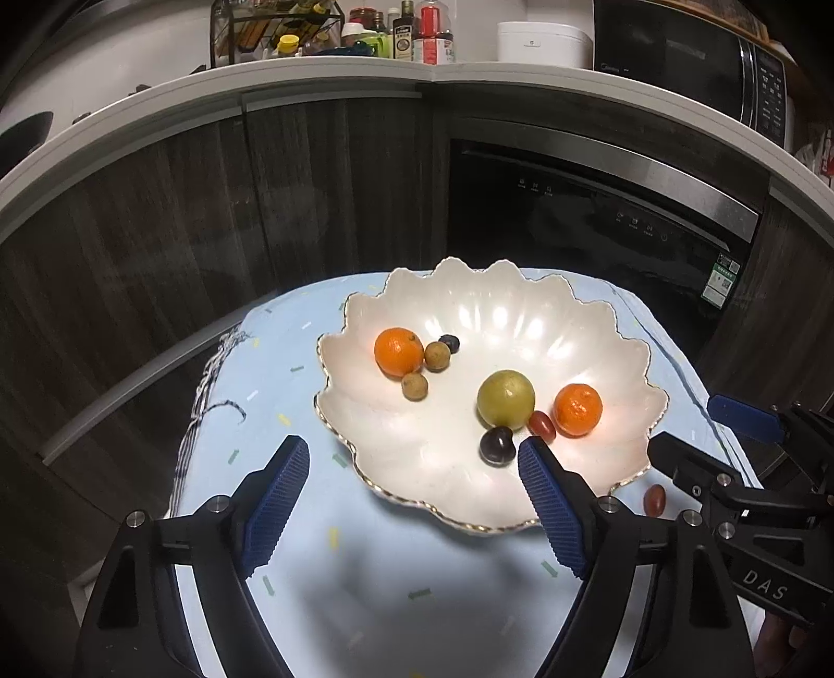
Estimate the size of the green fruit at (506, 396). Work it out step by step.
Actual size ≈ 4.3 cm
Endpoints: (502, 425), (510, 370)
Apparent size = sqrt((510 - 502)^2 + (425 - 370)^2) = 56 px
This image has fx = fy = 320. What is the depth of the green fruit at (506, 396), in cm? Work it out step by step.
Depth = focal length * actual size / apparent size = 320 * 4.3 / 56 = 24.6 cm
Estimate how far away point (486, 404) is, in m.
0.24
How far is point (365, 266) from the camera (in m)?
0.63
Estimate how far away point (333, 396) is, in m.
0.22
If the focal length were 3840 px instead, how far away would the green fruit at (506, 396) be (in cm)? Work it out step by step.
Depth = focal length * actual size / apparent size = 3840 * 4.3 / 56 = 294.9 cm
